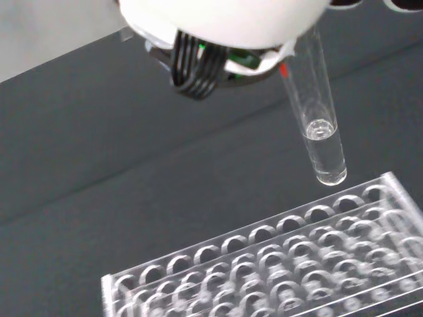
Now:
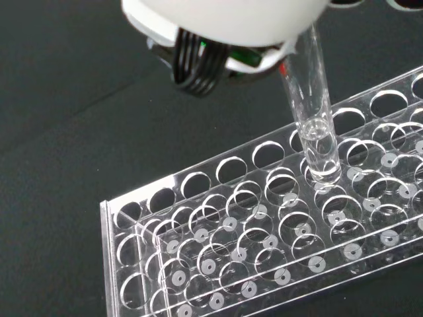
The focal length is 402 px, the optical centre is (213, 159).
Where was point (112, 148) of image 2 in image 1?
[108, 223]
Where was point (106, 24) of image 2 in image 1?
[110, 114]
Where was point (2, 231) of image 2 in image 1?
[5, 292]
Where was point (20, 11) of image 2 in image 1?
[32, 92]
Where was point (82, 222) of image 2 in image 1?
[79, 288]
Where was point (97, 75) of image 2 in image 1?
[99, 158]
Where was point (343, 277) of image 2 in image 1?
out of view
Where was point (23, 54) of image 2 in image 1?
[33, 132]
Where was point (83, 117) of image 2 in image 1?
[85, 193]
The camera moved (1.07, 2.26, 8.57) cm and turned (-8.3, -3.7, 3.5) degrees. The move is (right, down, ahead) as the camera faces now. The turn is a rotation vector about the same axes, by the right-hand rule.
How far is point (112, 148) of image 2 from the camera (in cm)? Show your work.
In image 1: (108, 223)
Lens distortion: small
Corrected for the turn = (108, 223) rotated by (8.3, 3.7, -3.5) degrees = (139, 169)
Parallax in x = 139 − 112 = 27 px
Pixels from centre = 139 − 213 = -74 px
Depth = (focal length × move right − pixels from centre × move ahead) / parallax = (402 × 1.07 − (-74) × 8.57) / 27 = (430.14 − (-634.18)) / 27 = 1064.32 / 27 = 39.4 cm
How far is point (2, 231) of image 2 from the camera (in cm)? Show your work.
In image 1: (5, 292)
Lens distortion: small
Corrected for the turn = (5, 292) rotated by (8.3, 3.7, -3.5) degrees = (50, 238)
Parallax in x = 50 − 2 = 48 px
Pixels from centre = 50 − 213 = -163 px
Depth = (focal length × move right − pixels from centre × move ahead) / parallax = (402 × 1.07 − (-163) × 8.57) / 48 = (430.14 − (-1396.91)) / 48 = 1827.05 / 48 = 38.1 cm
